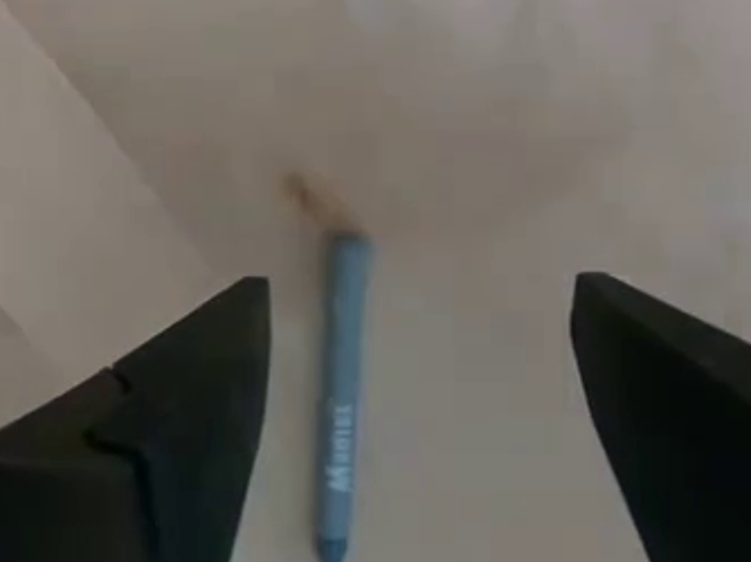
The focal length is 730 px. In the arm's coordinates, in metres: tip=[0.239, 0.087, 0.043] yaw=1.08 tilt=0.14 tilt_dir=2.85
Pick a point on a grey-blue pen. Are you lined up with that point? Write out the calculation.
Grey-blue pen: pixel (349, 250)
Where the gripper would land: (403, 205)
Offset right in the image ≈ -0.011 m
Offset up in the image ≈ -0.011 m
Image right, in the arm's axes = (cos(yaw), sin(yaw)) = (cos(1.08), sin(1.08)) = (0.471, 0.882)
Image up, in the arm's axes = (-sin(yaw), cos(yaw)) = (-0.882, 0.471)
Move = offset right × image right + offset up × image up = -0.011 × (0.471, 0.882) + (-0.011) × (-0.882, 0.471) = (0.005, -0.015) m
Goal = tip + move = (0.239, 0.087) + (0.005, -0.015) = (0.244, 0.072) m
Length of the move = √(0.005² + (-0.015)²) = 0.016 m
Lined up (within 0.02 m)? 0.016 < 0.02, so yes
